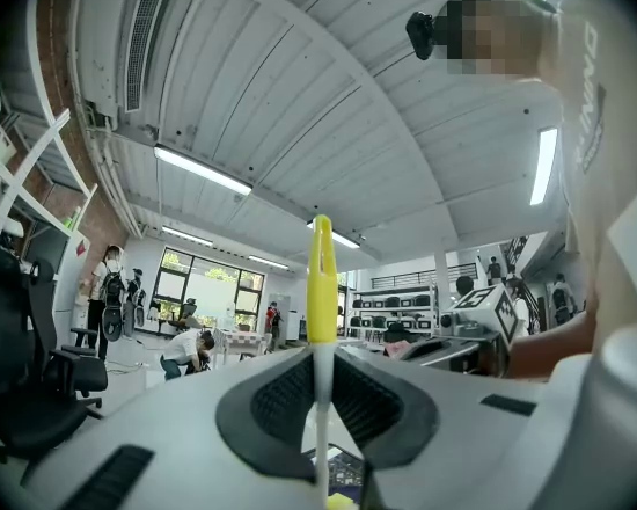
Looking through the camera, pixel (414,231) is about 3.16 metres away.
Looking through the camera, pixel (273,220) is about 3.32 metres away.
Looking through the camera, pixel (460,177) is about 1.81 metres away.
